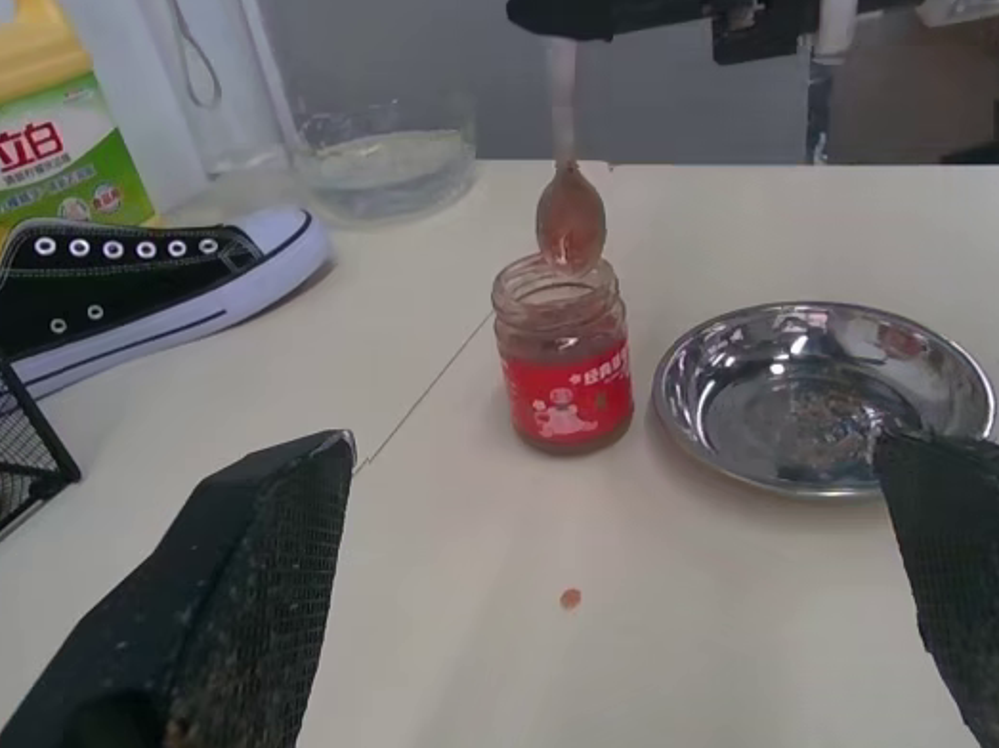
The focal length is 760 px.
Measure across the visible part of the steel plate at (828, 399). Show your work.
Actual size ≈ 14.1 cm
Endpoints: (652, 399), (996, 399)
Size in the image = 996 - 652 = 344 px
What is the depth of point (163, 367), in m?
0.459
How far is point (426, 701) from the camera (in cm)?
25.6
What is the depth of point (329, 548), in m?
0.090
